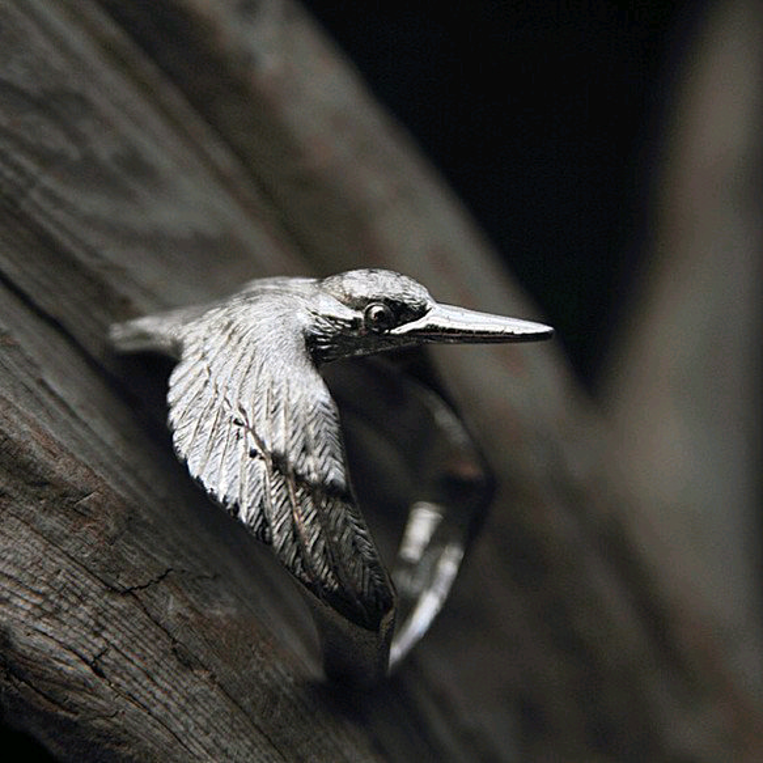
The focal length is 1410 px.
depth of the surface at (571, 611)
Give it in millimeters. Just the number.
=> 104
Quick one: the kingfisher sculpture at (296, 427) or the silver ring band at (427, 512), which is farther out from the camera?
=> silver ring band
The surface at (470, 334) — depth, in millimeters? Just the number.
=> 75
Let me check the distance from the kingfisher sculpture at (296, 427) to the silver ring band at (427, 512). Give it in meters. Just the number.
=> 0.025
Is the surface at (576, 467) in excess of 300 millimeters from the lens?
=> no
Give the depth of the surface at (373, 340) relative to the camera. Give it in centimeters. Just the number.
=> 7.4
